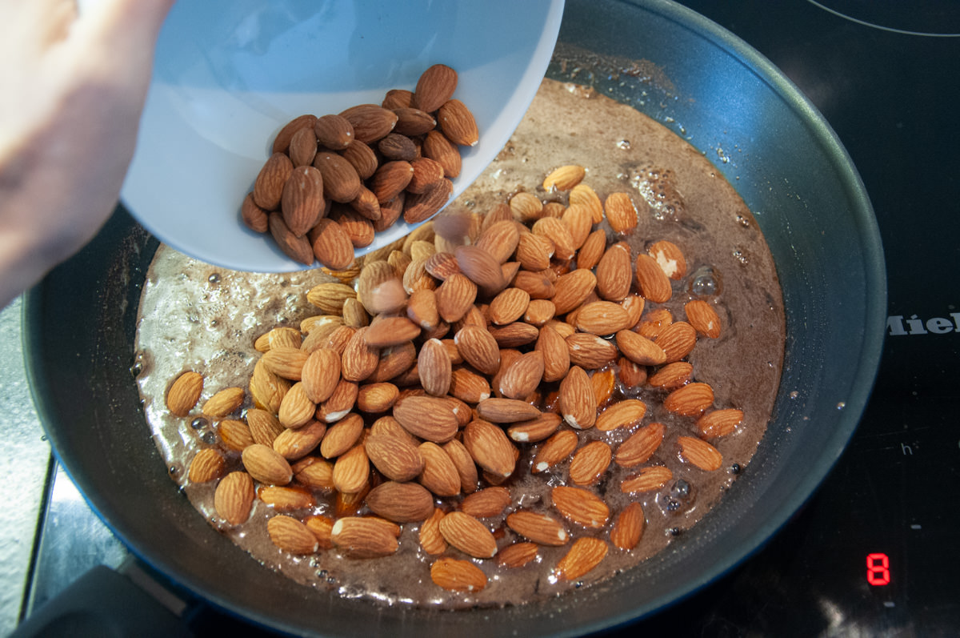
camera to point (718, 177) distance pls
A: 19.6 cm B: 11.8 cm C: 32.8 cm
C: 32.8 cm
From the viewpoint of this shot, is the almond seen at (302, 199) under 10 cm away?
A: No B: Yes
A: No
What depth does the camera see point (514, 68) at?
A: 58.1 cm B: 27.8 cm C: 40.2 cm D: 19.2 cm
B: 27.8 cm
